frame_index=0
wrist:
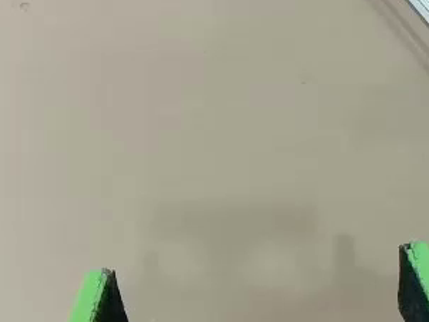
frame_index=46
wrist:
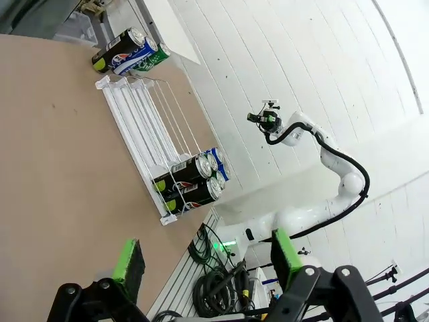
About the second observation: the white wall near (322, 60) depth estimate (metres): 1.760
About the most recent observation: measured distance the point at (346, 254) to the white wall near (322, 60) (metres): 2.077
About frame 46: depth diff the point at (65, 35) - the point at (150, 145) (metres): 0.809
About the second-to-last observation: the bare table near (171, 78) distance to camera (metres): 0.263
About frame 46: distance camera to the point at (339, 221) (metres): 2.258
